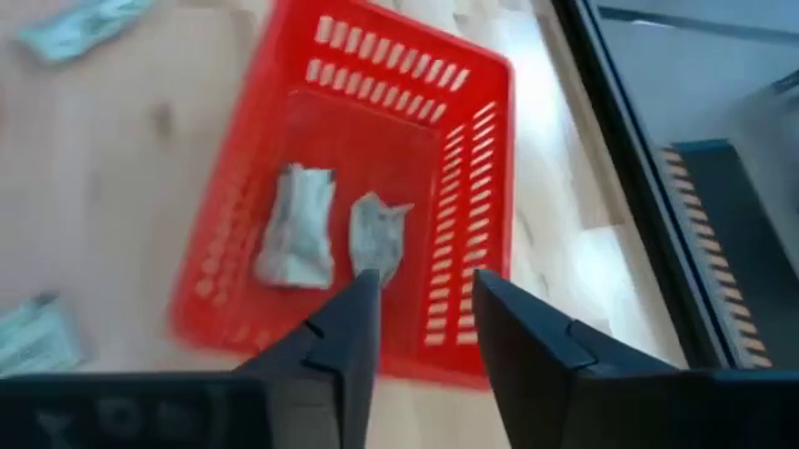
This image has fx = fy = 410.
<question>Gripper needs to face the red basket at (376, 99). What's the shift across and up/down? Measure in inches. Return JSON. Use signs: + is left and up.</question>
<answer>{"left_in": 0.9, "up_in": 1.6}</answer>
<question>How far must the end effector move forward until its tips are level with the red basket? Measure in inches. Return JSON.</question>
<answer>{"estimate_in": 5.2}</answer>
